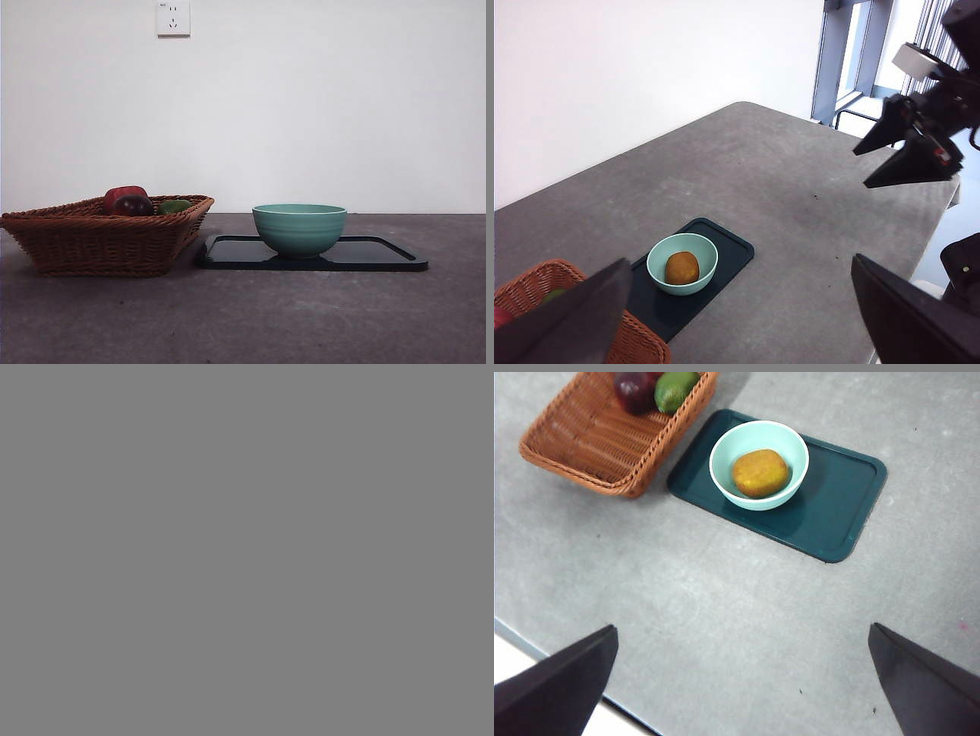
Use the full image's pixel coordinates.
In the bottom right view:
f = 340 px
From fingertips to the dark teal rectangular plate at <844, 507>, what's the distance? Distance is 35.2 centimetres.
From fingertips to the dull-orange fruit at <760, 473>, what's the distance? Distance is 32.1 centimetres.
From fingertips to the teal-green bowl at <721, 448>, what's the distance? Distance is 35.3 centimetres.
